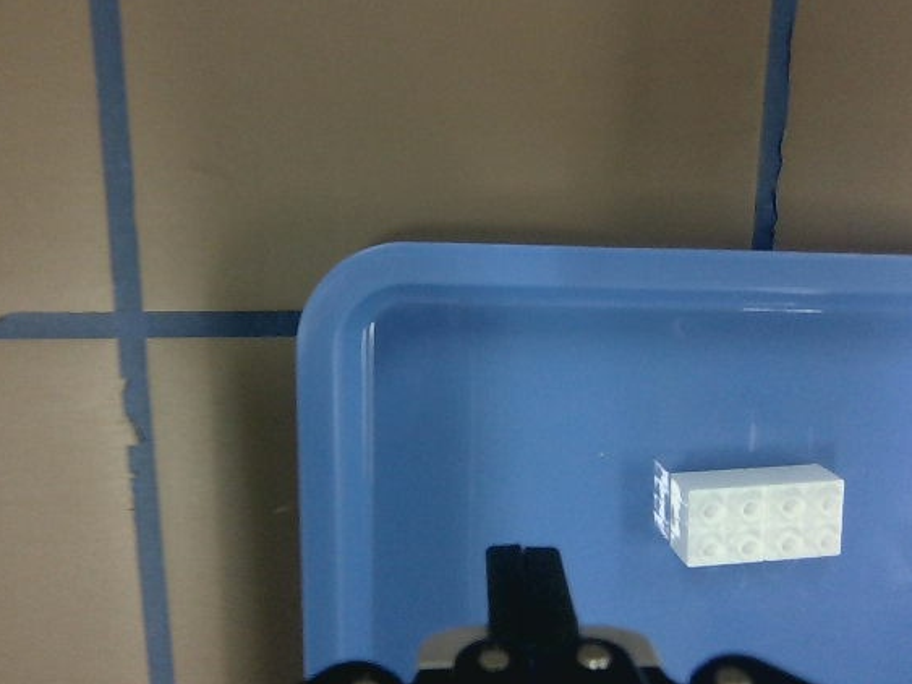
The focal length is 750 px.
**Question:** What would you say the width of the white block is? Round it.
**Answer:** 4cm

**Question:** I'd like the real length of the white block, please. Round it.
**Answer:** 7cm

